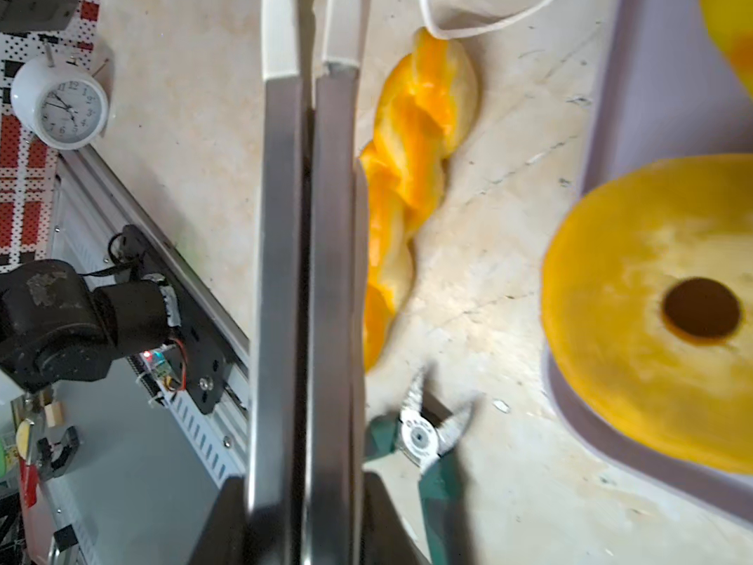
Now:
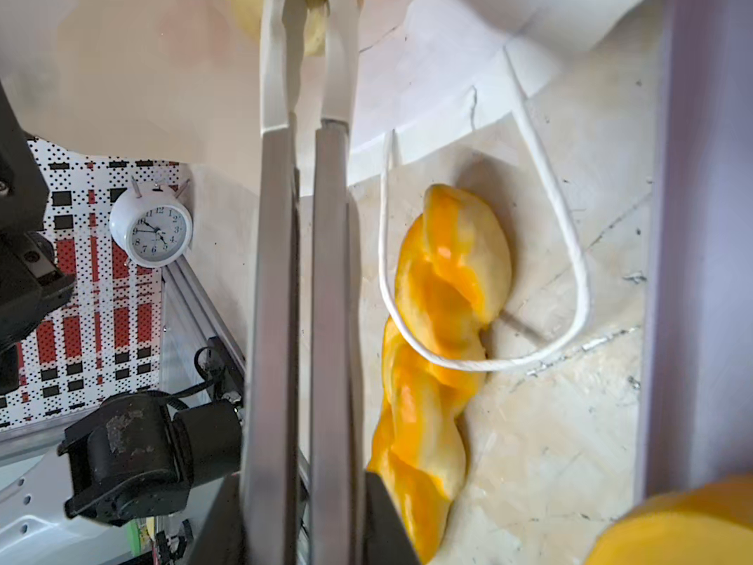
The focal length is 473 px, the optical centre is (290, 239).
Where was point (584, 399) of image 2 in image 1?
[522, 203]
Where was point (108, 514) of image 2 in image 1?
[26, 372]
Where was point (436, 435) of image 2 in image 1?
[396, 247]
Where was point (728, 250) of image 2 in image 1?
[648, 66]
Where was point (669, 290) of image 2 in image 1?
[604, 101]
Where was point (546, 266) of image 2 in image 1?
[505, 99]
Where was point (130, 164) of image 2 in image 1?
[32, 36]
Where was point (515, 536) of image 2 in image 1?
[448, 331]
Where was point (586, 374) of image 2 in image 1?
[526, 184]
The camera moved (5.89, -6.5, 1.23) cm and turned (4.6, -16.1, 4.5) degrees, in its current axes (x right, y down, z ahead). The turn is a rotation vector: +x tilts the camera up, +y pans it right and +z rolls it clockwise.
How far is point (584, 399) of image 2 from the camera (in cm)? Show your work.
Same point in image 1: (522, 203)
Lens distortion: small, but non-square pixels can throw off triangulation
Estimated depth: about 17.3 cm
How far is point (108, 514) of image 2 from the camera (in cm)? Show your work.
Same point in image 1: (26, 372)
Lens distortion: small, but non-square pixels can throw off triangulation
Estimated depth: about 35.6 cm
